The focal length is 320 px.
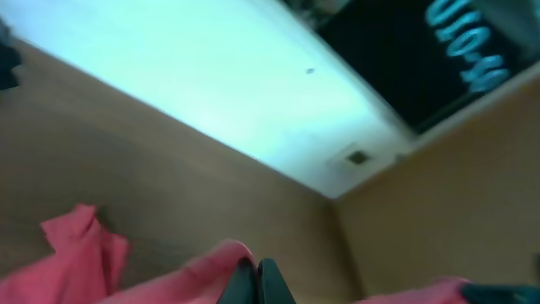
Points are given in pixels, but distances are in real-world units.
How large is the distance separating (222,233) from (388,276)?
607mm

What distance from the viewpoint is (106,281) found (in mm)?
480

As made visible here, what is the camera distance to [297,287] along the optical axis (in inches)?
31.61

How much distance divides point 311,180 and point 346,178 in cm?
13.1

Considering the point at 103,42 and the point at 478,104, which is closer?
the point at 103,42

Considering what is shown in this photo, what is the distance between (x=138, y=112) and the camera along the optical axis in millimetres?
749

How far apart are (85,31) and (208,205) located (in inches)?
17.89

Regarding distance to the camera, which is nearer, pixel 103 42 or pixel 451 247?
pixel 103 42

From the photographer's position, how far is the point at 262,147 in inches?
38.99

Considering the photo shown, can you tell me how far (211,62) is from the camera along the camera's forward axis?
74.8 centimetres

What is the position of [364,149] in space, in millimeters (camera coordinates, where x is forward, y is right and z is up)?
(1075, 316, 9)

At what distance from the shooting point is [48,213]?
0.477 metres

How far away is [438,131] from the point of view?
106.5cm

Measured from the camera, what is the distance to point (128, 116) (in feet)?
2.367

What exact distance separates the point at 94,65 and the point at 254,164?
0.508 meters

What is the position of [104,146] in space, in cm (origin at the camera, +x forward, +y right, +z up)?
(62.7, -33.3, 1.2)

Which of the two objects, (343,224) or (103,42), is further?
(343,224)

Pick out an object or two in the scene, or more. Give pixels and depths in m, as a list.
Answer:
- dark panel [415,58]: 0.880 m
